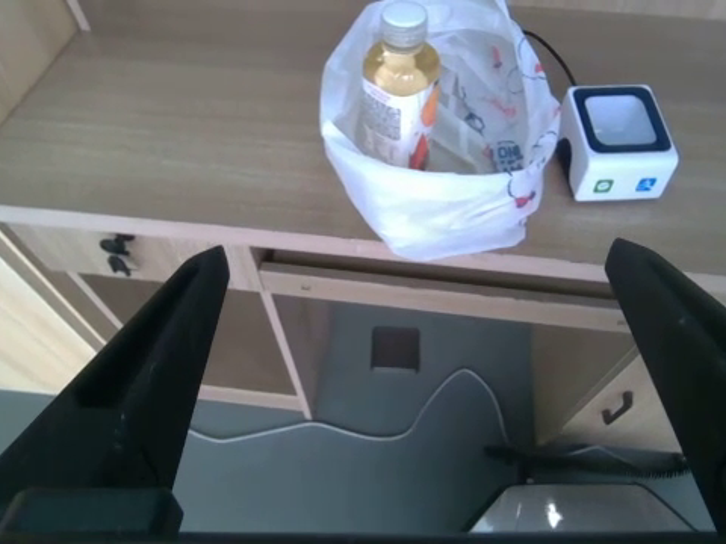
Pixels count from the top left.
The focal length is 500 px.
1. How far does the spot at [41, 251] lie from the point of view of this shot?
58.5 cm
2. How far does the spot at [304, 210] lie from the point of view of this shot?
49.3 cm
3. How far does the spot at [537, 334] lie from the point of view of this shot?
109.7 cm
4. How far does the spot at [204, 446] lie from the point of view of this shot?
102.0 cm
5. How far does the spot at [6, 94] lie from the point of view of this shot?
57.1 cm
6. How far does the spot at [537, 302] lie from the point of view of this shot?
54.6 cm
